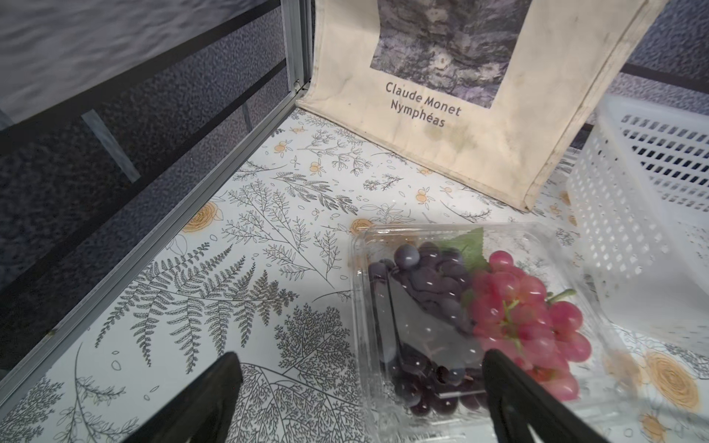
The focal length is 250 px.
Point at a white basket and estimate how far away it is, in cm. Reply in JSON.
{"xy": [639, 180], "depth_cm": 19.8}
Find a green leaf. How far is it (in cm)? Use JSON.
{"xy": [469, 242], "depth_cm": 19.5}
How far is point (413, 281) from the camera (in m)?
0.162
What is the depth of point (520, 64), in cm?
26.7
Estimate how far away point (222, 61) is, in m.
0.316
